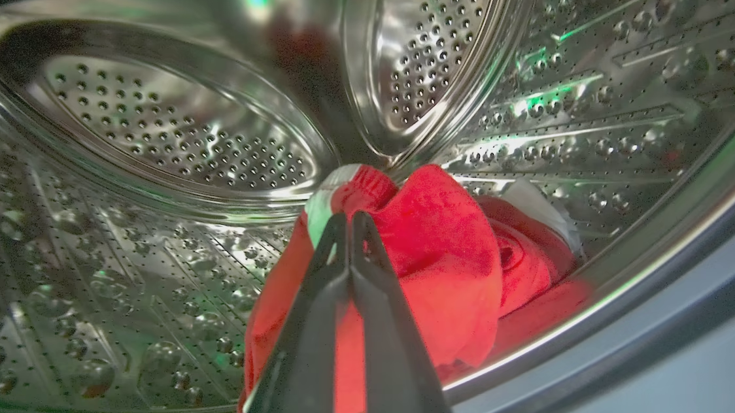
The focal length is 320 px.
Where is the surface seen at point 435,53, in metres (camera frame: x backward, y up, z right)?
(-0.370, 0.176, 0.078)

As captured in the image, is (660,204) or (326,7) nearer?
(660,204)

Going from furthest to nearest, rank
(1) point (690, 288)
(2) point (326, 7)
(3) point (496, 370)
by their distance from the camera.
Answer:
(2) point (326, 7)
(3) point (496, 370)
(1) point (690, 288)

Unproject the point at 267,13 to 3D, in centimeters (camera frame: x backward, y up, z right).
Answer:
(-30.4, 18.7, -9.7)

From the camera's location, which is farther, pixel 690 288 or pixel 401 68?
pixel 401 68

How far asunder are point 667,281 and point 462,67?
12.10 inches

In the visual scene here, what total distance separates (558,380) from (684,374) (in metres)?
0.055

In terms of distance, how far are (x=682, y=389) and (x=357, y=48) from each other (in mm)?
362

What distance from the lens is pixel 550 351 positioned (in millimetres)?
185

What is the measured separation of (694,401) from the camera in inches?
5.28

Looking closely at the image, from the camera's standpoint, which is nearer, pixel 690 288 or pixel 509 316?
pixel 690 288

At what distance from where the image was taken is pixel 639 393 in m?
0.150

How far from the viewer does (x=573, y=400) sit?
0.165 meters

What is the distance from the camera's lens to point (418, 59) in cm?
37.1

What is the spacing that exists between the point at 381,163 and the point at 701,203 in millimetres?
322

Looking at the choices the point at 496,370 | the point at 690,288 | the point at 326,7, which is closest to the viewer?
the point at 690,288

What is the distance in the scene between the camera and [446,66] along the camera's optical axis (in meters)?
0.385

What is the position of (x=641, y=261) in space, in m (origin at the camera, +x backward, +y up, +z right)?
(-0.178, -0.031, 0.151)

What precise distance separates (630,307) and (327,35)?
13.24 inches

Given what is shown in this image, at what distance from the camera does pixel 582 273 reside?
207 millimetres

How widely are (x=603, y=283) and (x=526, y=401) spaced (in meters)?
0.081

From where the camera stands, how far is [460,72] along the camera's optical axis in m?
0.389

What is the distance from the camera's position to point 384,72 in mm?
373
